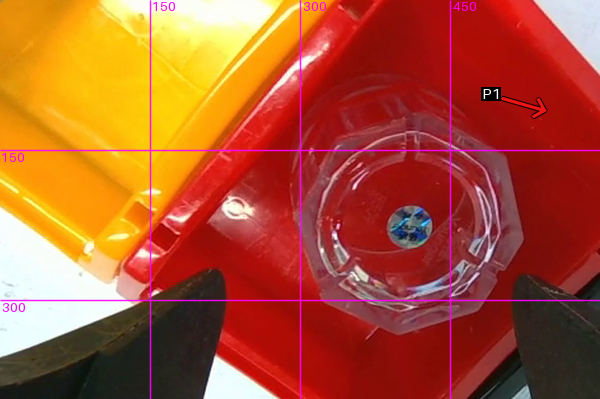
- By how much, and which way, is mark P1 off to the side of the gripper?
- Right: 2.6 inches.
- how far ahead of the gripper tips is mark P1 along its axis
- 2.8 inches.
